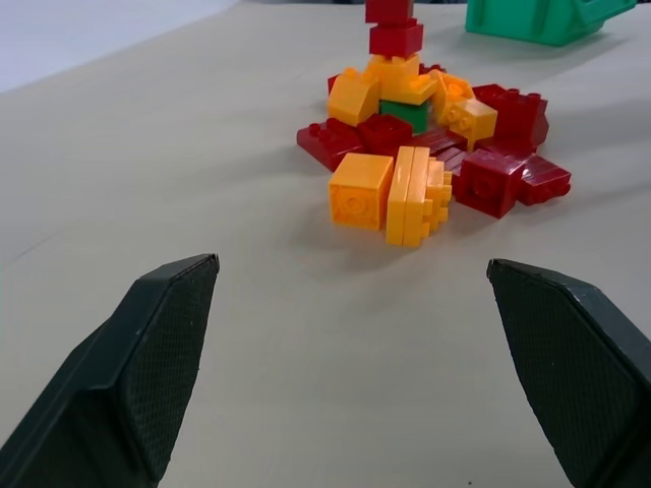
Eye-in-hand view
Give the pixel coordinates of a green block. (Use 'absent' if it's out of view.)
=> <408, 112>
